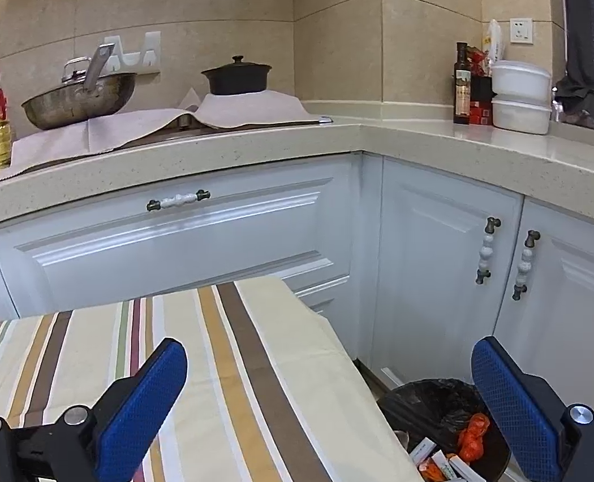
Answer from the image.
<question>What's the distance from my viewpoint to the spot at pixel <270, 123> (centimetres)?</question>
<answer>67.5 centimetres</answer>
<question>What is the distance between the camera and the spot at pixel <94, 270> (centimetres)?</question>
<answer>58.0 centimetres</answer>
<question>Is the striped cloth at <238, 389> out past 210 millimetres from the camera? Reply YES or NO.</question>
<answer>YES</answer>
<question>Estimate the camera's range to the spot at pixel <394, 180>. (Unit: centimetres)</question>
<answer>70.8 centimetres</answer>
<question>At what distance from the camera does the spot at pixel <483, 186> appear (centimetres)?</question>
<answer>50.6 centimetres</answer>
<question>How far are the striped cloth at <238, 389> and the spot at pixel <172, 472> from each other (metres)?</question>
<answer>0.121 metres</answer>
